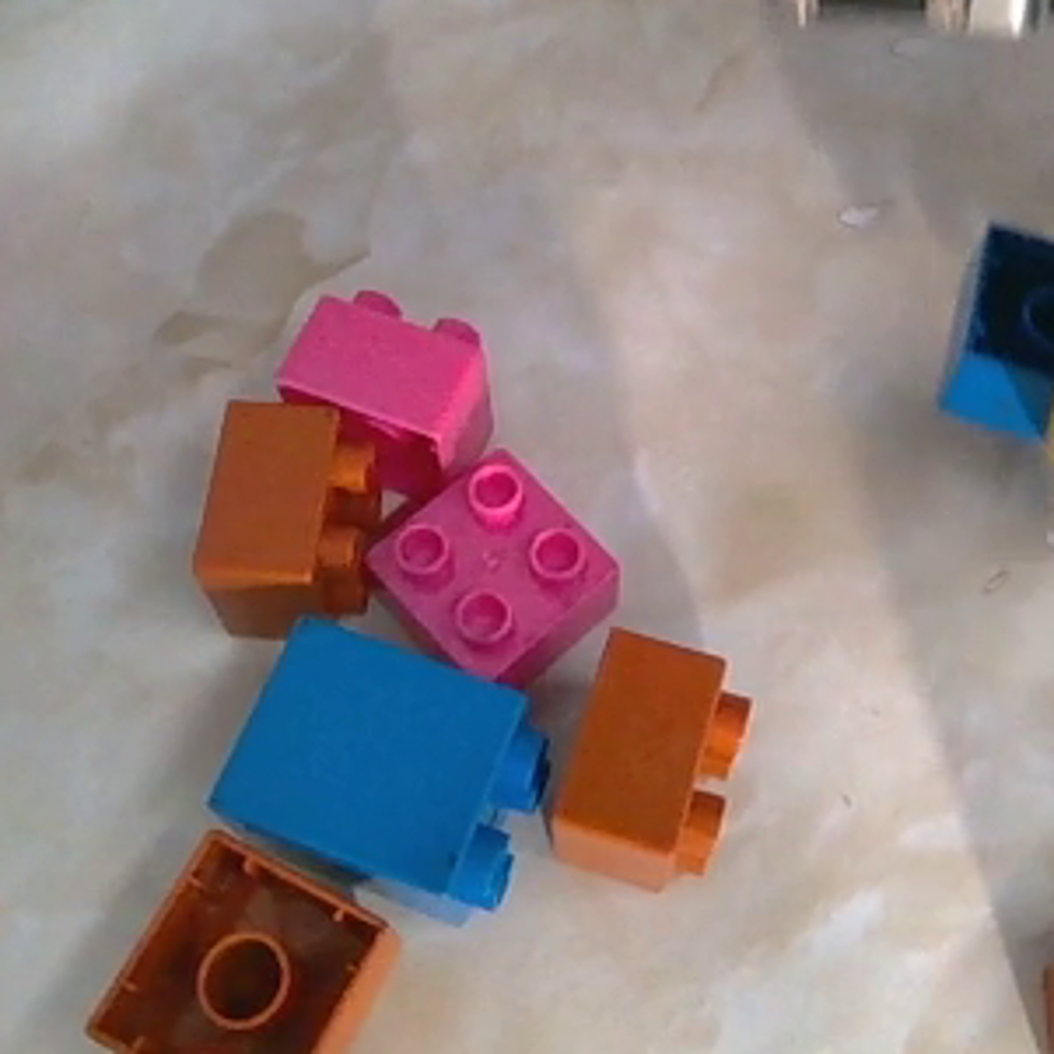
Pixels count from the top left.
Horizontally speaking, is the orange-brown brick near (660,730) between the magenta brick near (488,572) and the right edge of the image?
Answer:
yes
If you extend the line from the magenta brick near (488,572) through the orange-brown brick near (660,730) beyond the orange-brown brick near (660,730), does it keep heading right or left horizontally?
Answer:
right
